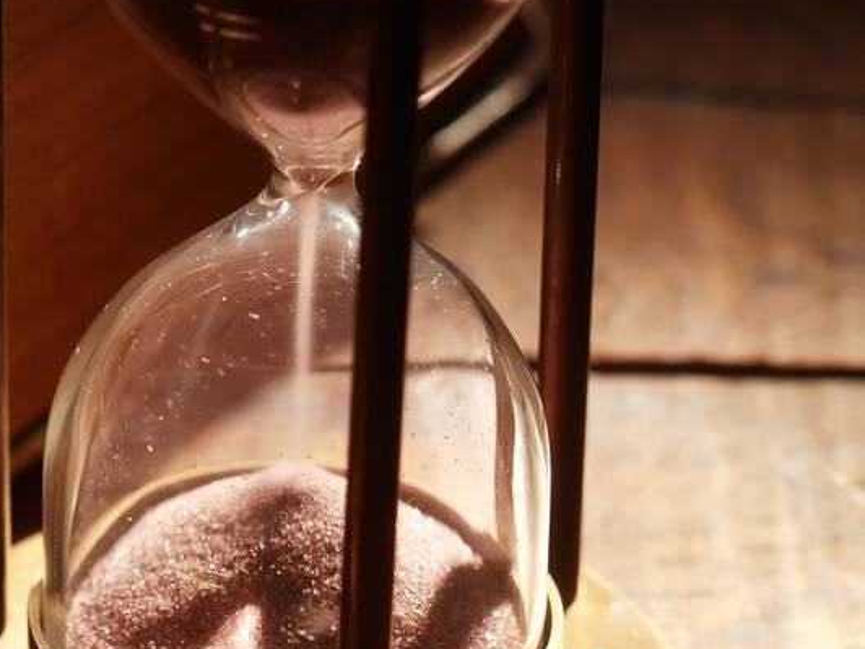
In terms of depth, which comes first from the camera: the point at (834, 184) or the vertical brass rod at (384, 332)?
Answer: The vertical brass rod at (384, 332), I think.
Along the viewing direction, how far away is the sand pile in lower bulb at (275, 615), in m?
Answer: Looks like 0.442 m.
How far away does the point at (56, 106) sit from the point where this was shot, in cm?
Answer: Around 47.6 cm.
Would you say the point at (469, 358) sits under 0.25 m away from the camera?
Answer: nope
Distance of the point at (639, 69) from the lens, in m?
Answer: 0.570 m, roughly.
